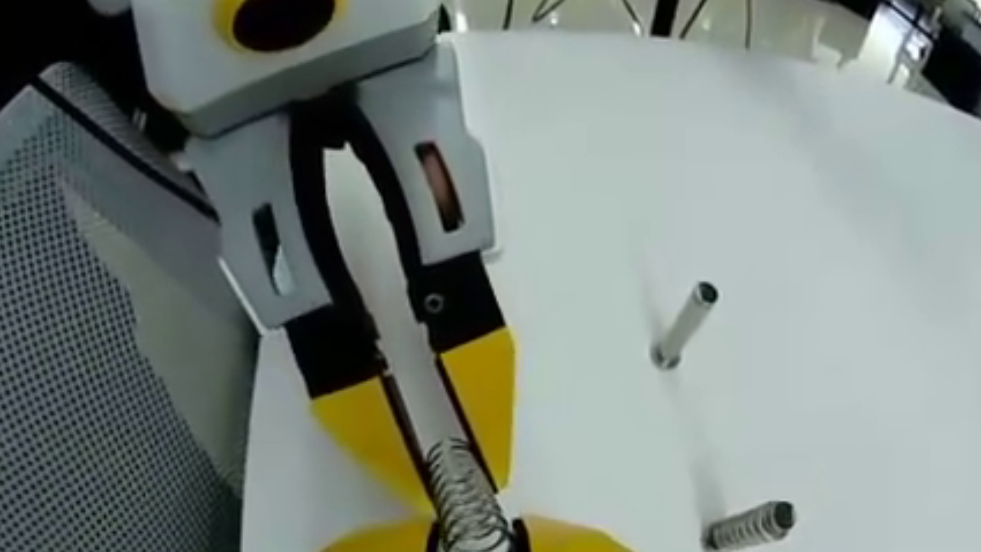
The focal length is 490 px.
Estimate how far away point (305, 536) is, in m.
0.192
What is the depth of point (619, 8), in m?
1.893
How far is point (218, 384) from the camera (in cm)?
24.1
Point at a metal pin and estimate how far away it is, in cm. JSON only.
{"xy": [700, 303], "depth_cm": 18.7}
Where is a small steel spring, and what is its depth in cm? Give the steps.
Pixel: (469, 513)
Edges: (437, 516), (498, 501)
Apparent size = √((498 − 437)² + (516 − 501)²) = 63 px
Real size ≈ 1.6 cm
Depth = focal length × real size ÷ apparent size = 490 × 1.6 ÷ 63 = 12.4 cm
